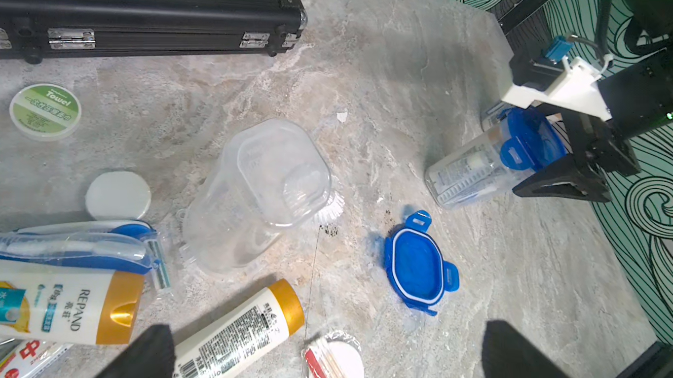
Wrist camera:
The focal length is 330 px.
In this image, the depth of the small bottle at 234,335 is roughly 262 millimeters.
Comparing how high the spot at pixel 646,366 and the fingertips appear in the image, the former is lower.
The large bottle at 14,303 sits 214 millimeters from the gripper's fingertips.
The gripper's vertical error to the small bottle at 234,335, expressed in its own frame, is 156 millimeters down.
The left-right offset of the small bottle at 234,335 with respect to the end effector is 73 millimeters to the left.
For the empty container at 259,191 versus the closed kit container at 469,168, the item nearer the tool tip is the empty container.
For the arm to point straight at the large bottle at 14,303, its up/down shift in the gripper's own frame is 79 millimeters down.
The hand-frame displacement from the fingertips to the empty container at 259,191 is 40 millimeters to the left, 24 millimeters down and 102 millimeters forward.
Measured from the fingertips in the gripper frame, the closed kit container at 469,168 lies 174 millimeters to the right, 119 millimeters down and 287 millimeters forward.
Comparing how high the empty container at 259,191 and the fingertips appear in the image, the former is higher.
